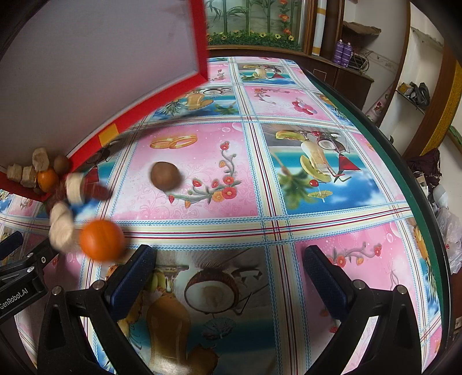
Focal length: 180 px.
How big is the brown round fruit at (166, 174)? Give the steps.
Real span ≈ 2.5 cm
Edge pixels: (166, 161), (166, 190)
Span in the image = 190 - 161 = 29 px
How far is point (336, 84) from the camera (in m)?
0.92
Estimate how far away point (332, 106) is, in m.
0.26
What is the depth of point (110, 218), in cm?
12.7
